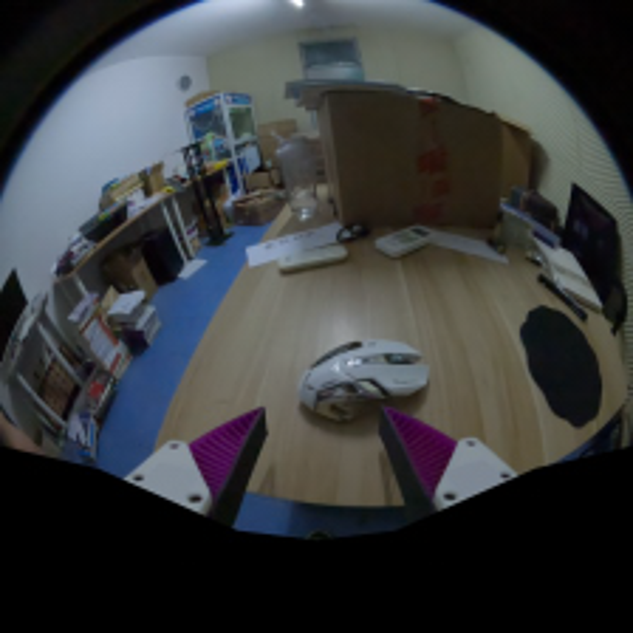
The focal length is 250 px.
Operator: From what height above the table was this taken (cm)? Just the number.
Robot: 22.2
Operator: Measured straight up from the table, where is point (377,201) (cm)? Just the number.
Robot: 6.2
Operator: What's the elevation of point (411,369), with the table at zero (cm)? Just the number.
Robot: 2.6
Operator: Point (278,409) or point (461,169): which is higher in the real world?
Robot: point (461,169)
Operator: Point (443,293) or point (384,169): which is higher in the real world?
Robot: point (384,169)
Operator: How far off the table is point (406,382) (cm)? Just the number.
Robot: 2.6
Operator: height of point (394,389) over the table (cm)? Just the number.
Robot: 2.8
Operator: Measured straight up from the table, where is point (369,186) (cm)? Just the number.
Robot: 9.7
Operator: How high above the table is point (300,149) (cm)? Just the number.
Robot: 18.3
